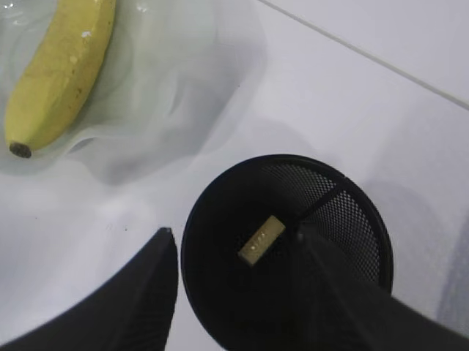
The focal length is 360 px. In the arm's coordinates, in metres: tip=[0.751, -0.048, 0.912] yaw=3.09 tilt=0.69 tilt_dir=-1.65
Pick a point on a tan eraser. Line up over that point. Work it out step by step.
Tan eraser: pixel (261, 240)
Where the gripper would land: (225, 246)
Gap right in the image ≈ 0.023 m
Gap up in the image ≈ 0.004 m
Image right, in the arm's axes = (cos(yaw), sin(yaw)) = (cos(3.09), sin(3.09)) = (-0.999, 0.052)
Image up, in the arm's axes = (-sin(yaw), cos(yaw)) = (-0.052, -0.999)
Move = gap right × image right + gap up × image up = 0.023 × (-0.999, 0.052) + 0.004 × (-0.052, -0.999) = (-0.023, -0.003) m
Target = tip + move = (0.751, -0.048) + (-0.023, -0.003) = (0.728, -0.051) m
Distance to move = √((-0.023)² + (-0.003)²) = 0.023 m
Lined up to begin with (within 0.02 m)? 0.023 ≥ 0.02, so no
